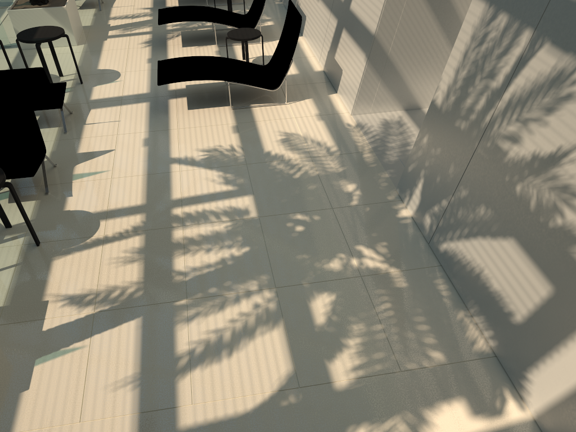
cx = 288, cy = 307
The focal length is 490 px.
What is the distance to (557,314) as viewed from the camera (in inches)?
133

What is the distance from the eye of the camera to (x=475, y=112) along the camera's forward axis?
14.0 ft

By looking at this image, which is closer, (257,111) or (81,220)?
(81,220)

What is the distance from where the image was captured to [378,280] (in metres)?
4.61

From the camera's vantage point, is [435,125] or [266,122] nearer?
[435,125]

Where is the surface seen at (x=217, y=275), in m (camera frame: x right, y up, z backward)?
(-0.68, 0.31, -4.70)

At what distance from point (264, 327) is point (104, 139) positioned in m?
4.10

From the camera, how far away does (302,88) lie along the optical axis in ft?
25.3

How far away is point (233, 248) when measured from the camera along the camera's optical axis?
4969 mm

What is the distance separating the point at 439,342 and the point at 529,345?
2.29 feet

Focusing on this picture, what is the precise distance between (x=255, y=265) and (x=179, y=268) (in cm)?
74

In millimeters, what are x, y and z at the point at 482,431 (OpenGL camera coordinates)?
(1393, -889, -3505)

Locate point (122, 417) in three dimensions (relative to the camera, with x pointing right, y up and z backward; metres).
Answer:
(-1.23, -0.81, -3.63)

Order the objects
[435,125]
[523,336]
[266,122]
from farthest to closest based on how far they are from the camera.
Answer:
[266,122] → [435,125] → [523,336]

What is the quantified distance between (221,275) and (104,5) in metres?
9.60

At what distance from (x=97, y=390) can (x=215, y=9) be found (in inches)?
329

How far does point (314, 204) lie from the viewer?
5.49 meters

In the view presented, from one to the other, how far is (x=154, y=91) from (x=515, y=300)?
6398 millimetres

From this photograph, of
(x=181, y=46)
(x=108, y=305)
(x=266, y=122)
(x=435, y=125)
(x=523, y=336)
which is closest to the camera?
(x=523, y=336)

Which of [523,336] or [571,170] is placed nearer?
[571,170]

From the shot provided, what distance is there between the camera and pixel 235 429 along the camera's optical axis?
3544 millimetres

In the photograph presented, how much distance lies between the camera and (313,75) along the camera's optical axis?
804 centimetres

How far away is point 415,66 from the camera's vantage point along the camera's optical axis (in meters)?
6.67
